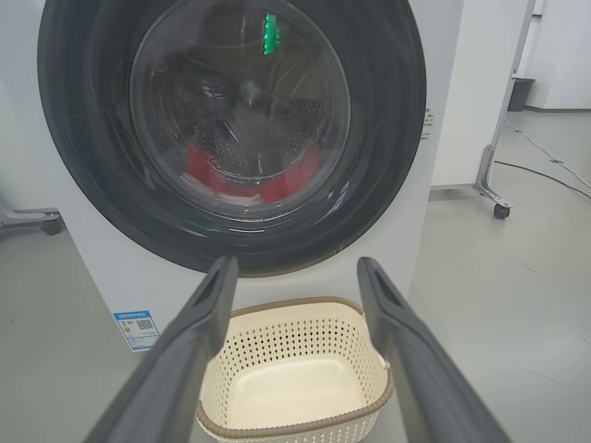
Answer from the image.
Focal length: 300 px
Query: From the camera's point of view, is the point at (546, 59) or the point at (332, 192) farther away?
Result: the point at (546, 59)
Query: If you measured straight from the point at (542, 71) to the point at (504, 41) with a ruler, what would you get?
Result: 2.042 m
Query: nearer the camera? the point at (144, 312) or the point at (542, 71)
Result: the point at (144, 312)
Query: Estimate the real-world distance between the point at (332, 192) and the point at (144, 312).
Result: 0.355 m
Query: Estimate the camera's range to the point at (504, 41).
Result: 0.907 m
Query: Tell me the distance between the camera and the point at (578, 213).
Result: 1.064 m
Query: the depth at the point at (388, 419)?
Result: 0.491 m
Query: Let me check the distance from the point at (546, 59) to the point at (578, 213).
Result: 1.952 m
